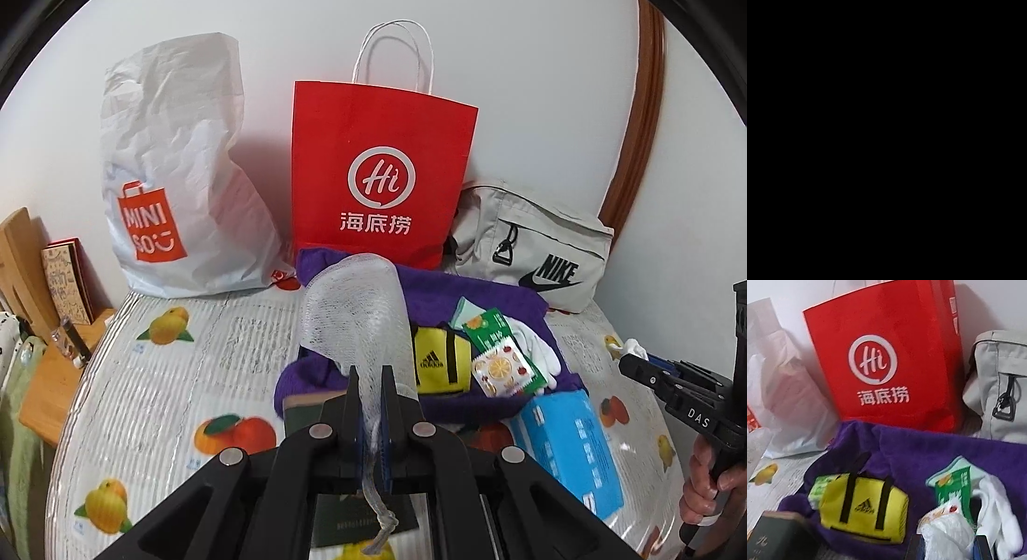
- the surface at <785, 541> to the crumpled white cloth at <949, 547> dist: 23.5cm
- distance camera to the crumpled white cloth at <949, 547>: 8.9cm
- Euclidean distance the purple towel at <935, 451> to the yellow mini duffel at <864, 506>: 14.5cm
